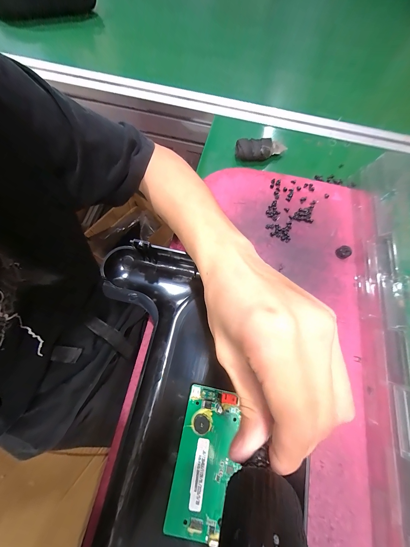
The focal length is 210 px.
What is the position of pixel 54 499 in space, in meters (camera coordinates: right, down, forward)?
(-0.293, 0.440, 0.406)

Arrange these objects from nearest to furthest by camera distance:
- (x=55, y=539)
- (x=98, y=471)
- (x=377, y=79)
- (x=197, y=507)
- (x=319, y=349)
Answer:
(x=319, y=349), (x=197, y=507), (x=55, y=539), (x=98, y=471), (x=377, y=79)

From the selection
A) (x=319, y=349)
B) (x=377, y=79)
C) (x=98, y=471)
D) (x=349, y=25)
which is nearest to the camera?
(x=319, y=349)

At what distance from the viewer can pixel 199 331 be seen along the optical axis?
220 millimetres

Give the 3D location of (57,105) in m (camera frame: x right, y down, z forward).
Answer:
(-0.140, -0.159, 0.198)

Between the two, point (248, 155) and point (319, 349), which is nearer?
point (319, 349)

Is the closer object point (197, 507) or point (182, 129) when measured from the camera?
point (197, 507)

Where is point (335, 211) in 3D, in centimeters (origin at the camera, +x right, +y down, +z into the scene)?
(17.2, -8.1, 27.4)

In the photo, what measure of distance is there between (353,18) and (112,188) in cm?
38.2

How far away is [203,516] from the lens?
16.8cm

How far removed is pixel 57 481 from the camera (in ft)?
1.422

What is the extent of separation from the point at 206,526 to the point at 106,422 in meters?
0.269

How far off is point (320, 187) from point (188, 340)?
264mm

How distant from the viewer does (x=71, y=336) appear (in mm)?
338

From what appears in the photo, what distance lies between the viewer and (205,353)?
0.212 metres

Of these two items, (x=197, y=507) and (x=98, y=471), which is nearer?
(x=197, y=507)

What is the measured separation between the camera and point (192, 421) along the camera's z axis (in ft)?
0.612

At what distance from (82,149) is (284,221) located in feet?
0.787

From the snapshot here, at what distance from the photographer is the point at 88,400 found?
1.200 feet

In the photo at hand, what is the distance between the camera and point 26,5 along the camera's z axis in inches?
16.07

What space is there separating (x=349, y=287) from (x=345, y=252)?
42 mm

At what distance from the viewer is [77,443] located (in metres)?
0.366

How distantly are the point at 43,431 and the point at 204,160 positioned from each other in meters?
0.489
